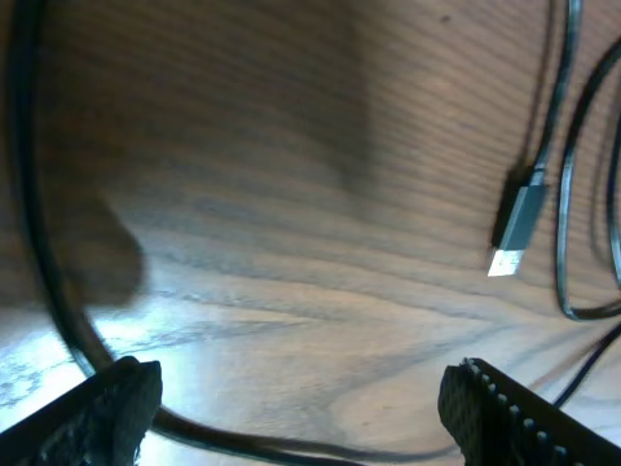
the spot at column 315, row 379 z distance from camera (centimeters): 14.8
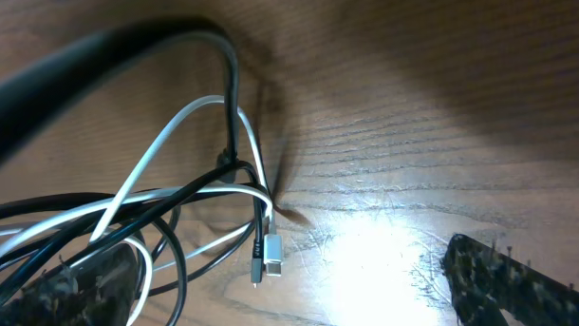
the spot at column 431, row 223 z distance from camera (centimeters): 15.5
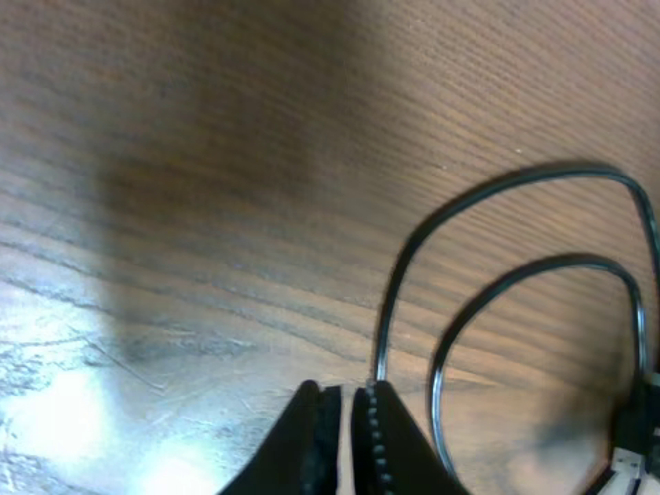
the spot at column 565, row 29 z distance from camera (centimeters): 18.0
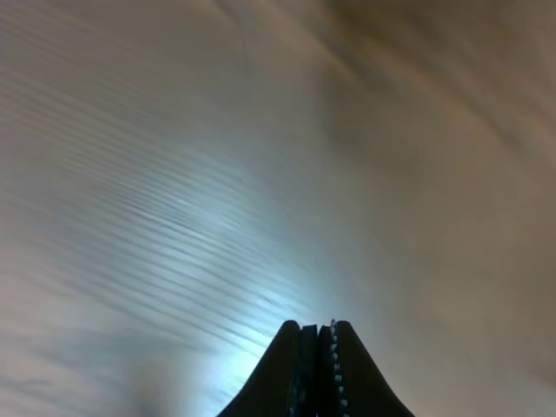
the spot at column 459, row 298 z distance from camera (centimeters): 22.1
